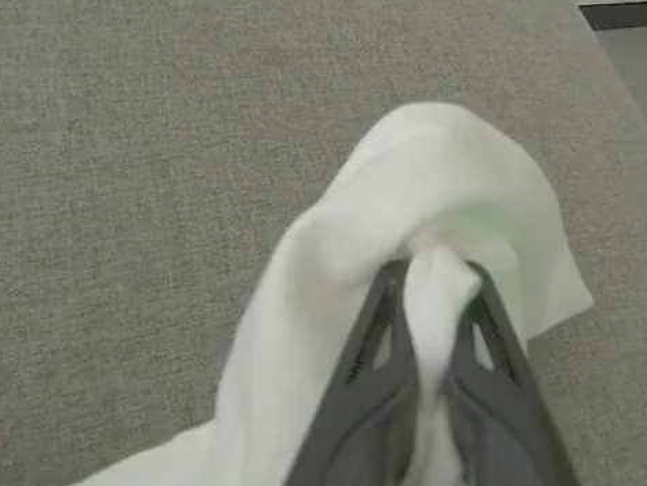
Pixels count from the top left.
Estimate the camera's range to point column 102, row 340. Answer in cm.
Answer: about 18 centimetres
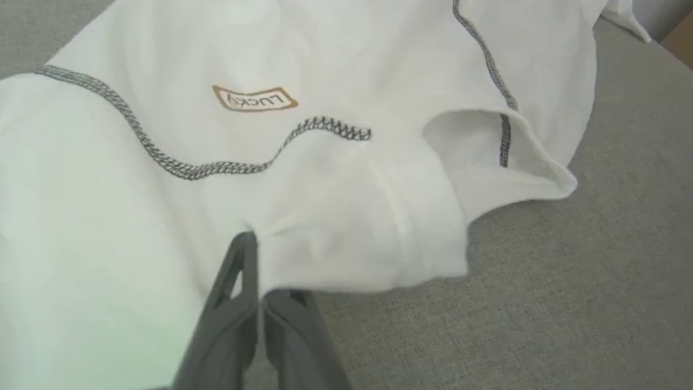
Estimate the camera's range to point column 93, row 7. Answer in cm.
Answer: about 24 centimetres
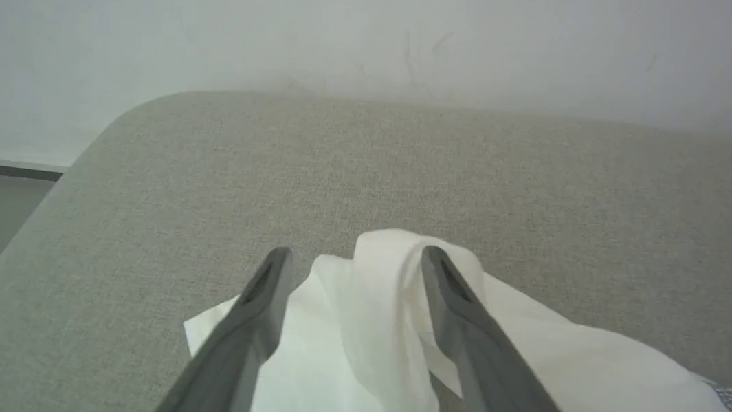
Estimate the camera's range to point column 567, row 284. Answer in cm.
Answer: about 20 centimetres
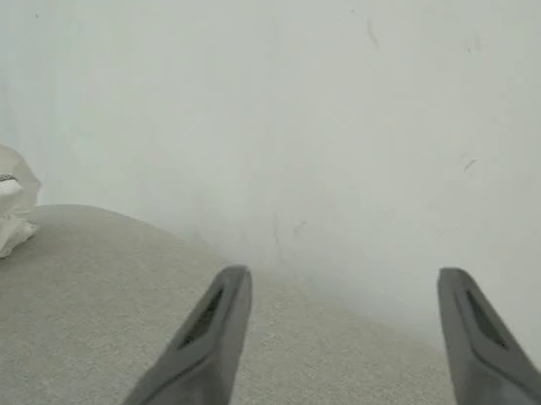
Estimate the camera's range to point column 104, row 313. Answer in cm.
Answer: about 39 centimetres
